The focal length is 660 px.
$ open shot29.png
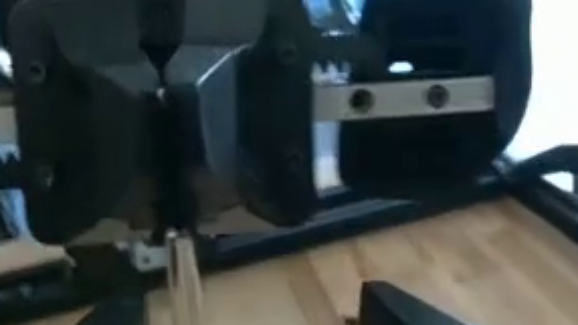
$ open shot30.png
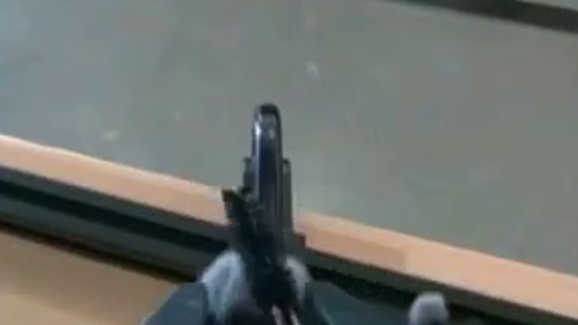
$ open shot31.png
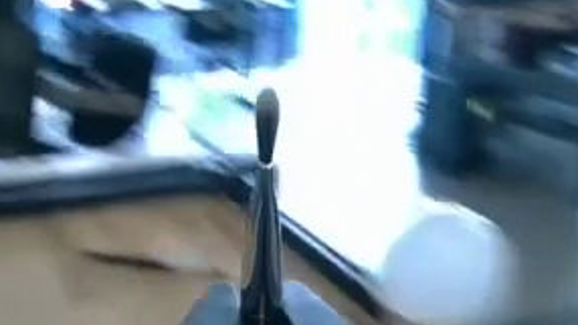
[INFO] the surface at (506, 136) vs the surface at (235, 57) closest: the surface at (506, 136)
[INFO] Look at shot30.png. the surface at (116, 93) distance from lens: 137.5 cm
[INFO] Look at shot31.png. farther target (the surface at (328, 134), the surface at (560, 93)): the surface at (328, 134)
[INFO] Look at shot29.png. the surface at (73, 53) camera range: 13.9 cm
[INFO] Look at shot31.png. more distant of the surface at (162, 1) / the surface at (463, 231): the surface at (162, 1)
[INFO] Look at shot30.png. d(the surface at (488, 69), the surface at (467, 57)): 5.1 cm
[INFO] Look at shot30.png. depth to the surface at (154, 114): 135.1 cm
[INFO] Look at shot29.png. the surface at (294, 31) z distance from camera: 15.1 cm
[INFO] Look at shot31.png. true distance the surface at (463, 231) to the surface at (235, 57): 409.8 cm
